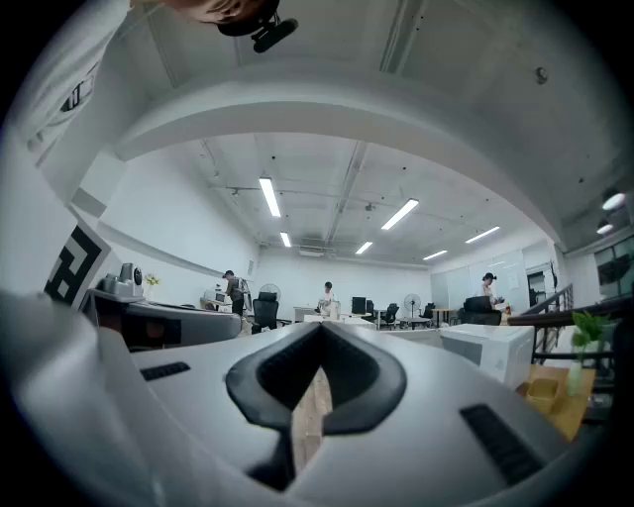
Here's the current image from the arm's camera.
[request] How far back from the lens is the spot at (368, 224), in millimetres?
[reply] 4195 millimetres
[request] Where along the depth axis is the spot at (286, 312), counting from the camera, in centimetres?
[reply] 457.8 centimetres
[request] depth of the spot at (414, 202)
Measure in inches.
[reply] 88.3 inches
